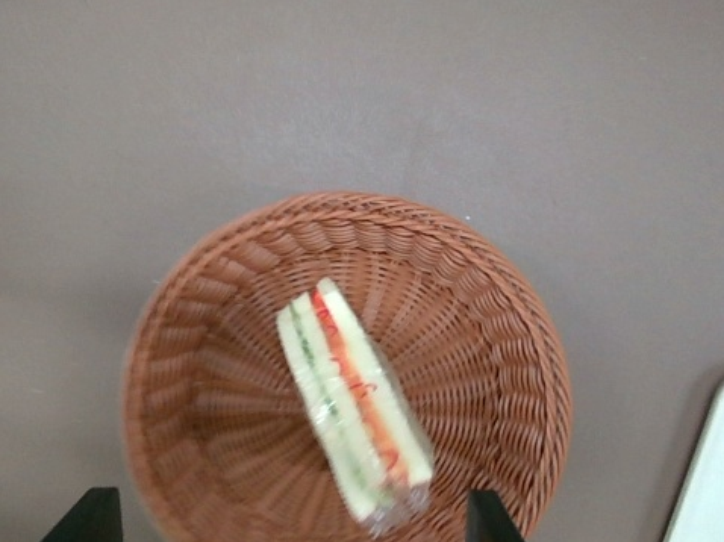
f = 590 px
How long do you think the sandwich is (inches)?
6.0 in
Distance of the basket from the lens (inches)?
15.9 in
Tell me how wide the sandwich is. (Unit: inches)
2.2 in
